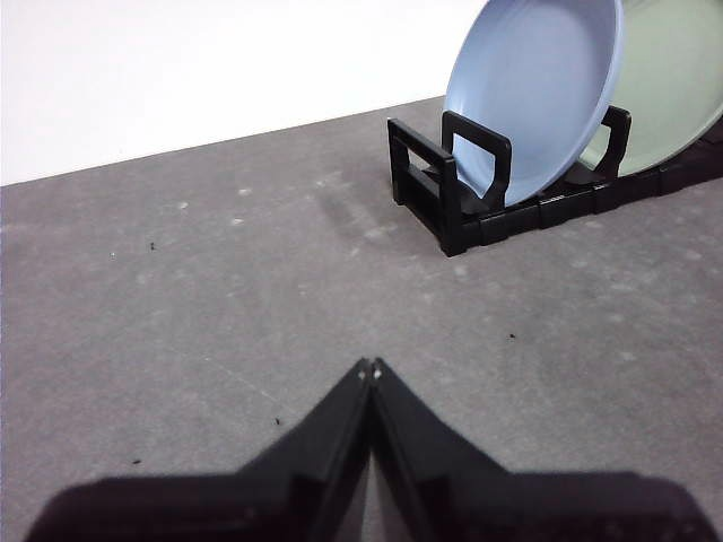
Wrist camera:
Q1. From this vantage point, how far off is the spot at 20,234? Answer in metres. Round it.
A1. ~0.51 m

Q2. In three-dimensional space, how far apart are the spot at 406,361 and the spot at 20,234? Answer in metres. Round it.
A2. ~0.43 m

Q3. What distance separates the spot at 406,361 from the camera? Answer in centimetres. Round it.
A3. ~30 cm

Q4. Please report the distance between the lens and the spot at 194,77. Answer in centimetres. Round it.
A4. ~65 cm

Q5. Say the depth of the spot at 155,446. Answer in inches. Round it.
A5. ~11 in

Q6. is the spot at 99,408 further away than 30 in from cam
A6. no

